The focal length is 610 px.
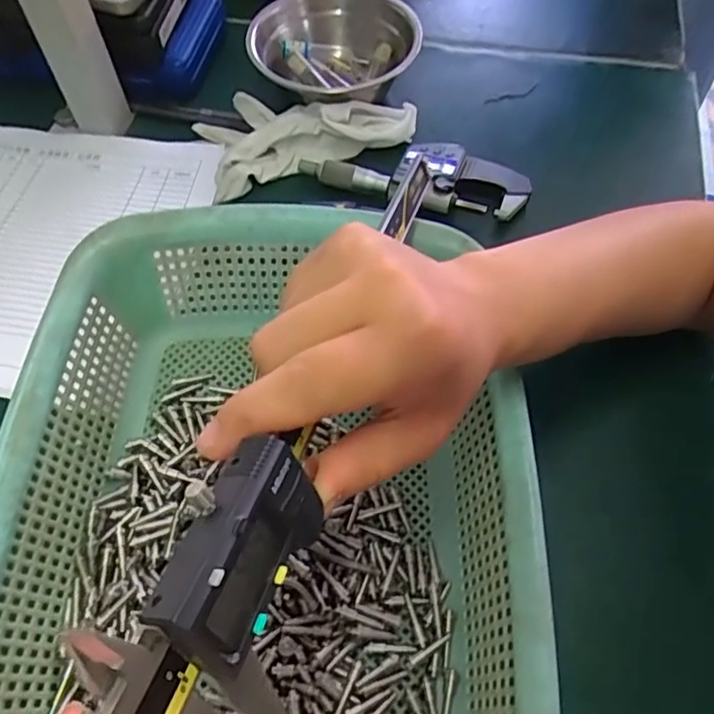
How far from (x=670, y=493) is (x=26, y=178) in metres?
0.473

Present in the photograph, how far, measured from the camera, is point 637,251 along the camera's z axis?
0.308 metres

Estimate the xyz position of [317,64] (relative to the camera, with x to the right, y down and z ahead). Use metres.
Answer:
(-0.030, -0.224, 0.469)

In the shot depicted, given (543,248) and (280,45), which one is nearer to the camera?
(543,248)

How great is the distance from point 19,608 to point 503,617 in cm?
19.9

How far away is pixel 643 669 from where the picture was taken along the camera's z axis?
29.0 centimetres

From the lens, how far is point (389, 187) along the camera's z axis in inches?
16.22

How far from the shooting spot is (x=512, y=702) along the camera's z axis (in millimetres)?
229

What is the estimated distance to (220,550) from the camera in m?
0.152

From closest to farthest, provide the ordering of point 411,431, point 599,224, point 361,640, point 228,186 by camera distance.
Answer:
point 411,431 < point 361,640 < point 599,224 < point 228,186

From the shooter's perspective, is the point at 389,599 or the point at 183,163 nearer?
the point at 389,599

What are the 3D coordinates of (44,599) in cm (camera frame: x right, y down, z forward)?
(-13.7, 10.6, 26.7)

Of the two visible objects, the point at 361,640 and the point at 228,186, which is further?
the point at 228,186

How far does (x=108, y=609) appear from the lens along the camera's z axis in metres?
0.285

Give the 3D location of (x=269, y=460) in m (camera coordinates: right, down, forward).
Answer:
(-0.025, 0.029, 0.172)

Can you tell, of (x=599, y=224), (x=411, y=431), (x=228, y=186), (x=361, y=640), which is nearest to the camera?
(x=411, y=431)

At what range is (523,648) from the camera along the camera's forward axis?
9.10 inches

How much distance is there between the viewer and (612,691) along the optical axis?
11.33 inches

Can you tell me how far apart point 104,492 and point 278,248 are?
0.157m

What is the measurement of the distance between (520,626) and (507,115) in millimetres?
402

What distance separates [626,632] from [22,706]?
10.74 inches

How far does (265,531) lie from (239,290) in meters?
0.210

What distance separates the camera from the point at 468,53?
522 mm
